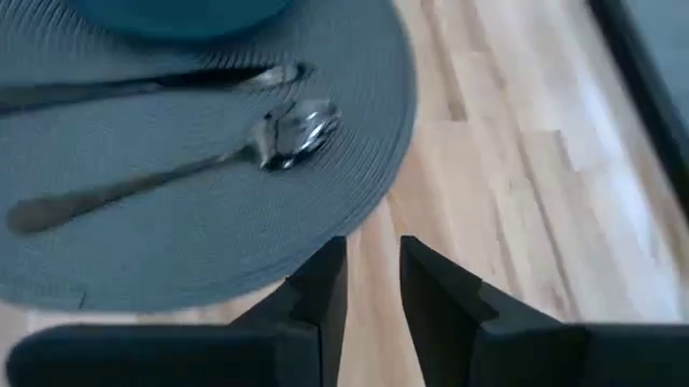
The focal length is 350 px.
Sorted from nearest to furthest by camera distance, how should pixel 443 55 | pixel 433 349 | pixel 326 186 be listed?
pixel 433 349, pixel 326 186, pixel 443 55

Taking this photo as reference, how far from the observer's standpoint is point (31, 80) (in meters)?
0.22

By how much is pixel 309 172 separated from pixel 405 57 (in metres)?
0.13

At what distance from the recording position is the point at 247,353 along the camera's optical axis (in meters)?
0.03

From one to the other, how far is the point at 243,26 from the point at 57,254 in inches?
7.76

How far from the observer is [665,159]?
31.8 cm

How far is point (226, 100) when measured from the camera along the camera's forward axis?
0.803 feet

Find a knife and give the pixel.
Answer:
(141, 88)

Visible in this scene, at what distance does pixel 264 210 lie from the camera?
22.8 cm

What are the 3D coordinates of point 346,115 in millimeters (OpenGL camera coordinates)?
(3, 60, -265)

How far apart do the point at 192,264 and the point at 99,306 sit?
0.05m

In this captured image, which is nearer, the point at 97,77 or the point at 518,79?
the point at 97,77

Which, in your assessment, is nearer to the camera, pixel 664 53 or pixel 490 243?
pixel 490 243

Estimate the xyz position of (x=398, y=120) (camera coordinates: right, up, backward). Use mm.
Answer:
(44, 58, -273)

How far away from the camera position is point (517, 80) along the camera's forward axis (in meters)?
0.31

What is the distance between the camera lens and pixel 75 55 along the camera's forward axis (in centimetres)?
23.2

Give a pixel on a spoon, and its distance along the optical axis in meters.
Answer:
(282,133), 0.247 meters

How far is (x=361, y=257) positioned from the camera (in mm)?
235

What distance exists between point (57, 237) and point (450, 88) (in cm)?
29.4
